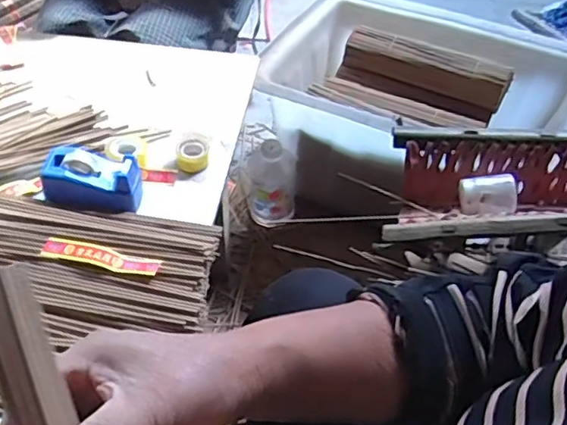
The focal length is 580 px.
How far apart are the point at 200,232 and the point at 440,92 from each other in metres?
0.725

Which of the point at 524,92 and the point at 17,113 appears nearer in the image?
the point at 17,113

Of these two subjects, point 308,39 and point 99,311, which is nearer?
point 99,311

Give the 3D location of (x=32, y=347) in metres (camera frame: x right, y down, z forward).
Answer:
(-0.102, 0.055, 0.228)

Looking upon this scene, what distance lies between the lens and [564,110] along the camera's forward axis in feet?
3.620

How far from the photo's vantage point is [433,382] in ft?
1.120

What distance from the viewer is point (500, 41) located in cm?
117.9

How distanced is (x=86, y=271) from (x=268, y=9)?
150.3cm

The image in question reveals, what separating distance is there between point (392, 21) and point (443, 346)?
1025mm

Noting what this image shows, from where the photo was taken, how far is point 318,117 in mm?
1016

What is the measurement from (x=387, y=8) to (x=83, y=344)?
115.0cm

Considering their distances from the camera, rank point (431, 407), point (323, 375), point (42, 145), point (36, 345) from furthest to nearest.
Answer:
point (42, 145)
point (431, 407)
point (323, 375)
point (36, 345)

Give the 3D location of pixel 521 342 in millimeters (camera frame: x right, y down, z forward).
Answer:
(127, 70, 326)

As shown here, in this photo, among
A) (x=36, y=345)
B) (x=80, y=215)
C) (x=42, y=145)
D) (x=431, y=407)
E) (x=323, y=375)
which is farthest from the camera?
(x=42, y=145)

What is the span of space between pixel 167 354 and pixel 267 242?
2.906ft

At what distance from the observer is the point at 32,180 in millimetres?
627

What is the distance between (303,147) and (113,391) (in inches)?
35.71

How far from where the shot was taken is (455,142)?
860 millimetres

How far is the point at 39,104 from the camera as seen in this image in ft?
2.421

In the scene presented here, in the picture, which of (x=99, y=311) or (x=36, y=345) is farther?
(x=99, y=311)

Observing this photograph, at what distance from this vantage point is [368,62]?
46.58 inches

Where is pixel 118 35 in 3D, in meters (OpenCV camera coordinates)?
(-0.255, -0.272, 0.880)

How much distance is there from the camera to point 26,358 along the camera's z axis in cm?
22.5
